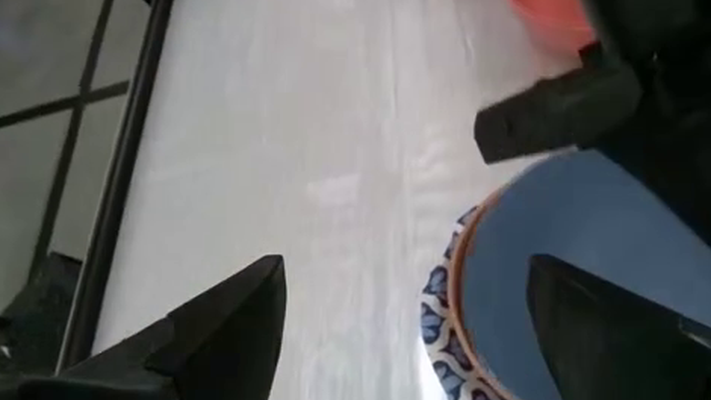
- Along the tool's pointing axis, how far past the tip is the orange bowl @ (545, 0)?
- 0.361 m.
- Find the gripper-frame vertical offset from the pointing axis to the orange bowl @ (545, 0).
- 0.069 m up relative to the gripper axis.
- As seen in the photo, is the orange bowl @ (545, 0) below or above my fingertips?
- In the photo, the orange bowl @ (545, 0) is above the fingertips.
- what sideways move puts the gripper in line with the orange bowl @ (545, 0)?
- Around 0.150 m right.
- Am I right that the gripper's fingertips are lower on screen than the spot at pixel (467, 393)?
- No.
